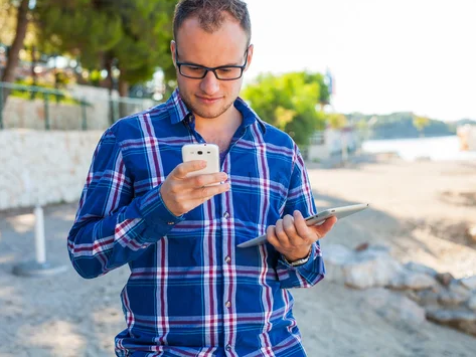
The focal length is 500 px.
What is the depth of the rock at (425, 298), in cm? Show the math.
Endpoints: (414, 296), (438, 296)
Physical span ~ 27.2 cm
Span in pixels = 438 - 414 = 24 px
Depth = focal length * physical span / span in pixels = 500 * 27.2 / 24 = 566.7 cm
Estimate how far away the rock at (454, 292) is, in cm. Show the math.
Endpoints: (459, 282), (442, 304)
Physical span ~ 30.8 cm
Span in pixels = sqrt((459 - 442)**2 + (304 - 282)**2) = 28 px
Depth = focal length * physical span / span in pixels = 500 * 30.8 / 28 = 550.0 cm
